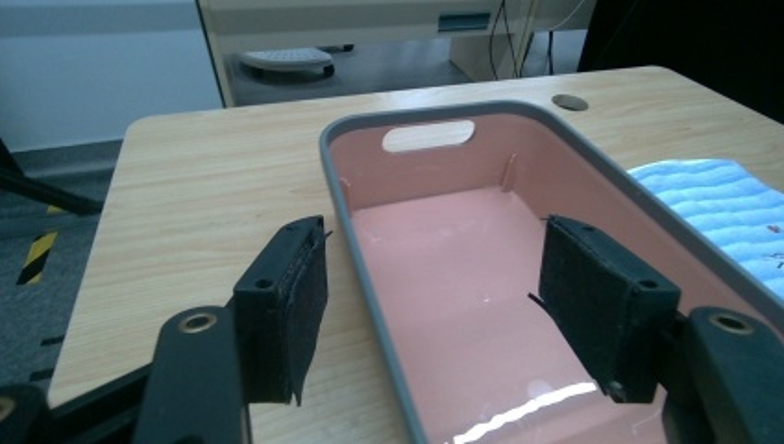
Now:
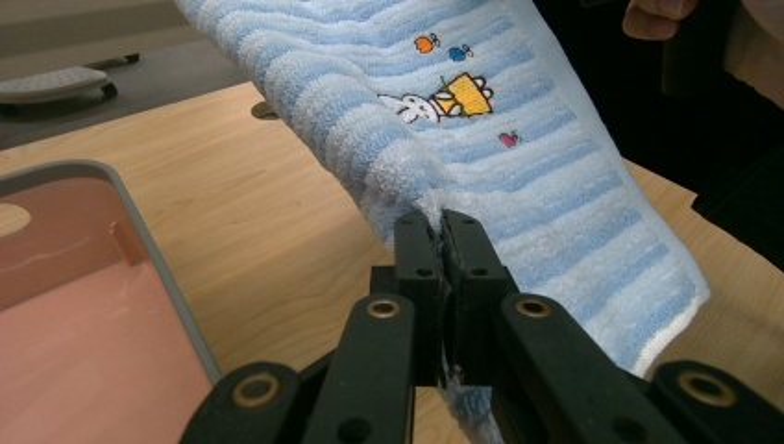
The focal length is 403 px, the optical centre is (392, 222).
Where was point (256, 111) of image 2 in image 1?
[555, 102]
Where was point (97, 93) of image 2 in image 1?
[319, 71]
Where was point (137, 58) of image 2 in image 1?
[351, 48]
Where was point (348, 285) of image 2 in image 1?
hidden
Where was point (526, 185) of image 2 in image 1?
out of view
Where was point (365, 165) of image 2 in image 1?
out of view
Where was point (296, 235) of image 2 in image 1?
hidden
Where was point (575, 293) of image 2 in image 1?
out of view
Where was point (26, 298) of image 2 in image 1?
[436, 194]
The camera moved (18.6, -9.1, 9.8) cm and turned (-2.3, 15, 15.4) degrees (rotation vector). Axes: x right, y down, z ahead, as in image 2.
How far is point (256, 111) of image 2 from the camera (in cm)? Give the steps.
In image 1: (555, 102)
Lens distortion: small
With the camera's turn undone = (555, 102) rotated by (2.3, -15, -15.4) degrees = (407, 68)
Disparity in x = 407 - 256 = 151 px
Pixels from centre = 407 - 392 = 15 px
Depth = (focal length * move right - pixels from centre * move ahead) / disparity = (403 * 18.6 - 15 * 9.8) / 151 = (7495.8 - 147) / 151 = 7348.8 / 151 = 48.7 cm
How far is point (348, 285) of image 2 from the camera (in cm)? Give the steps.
In image 1: hidden, so can't triangulate
Estimated depth ~ 29.8 cm
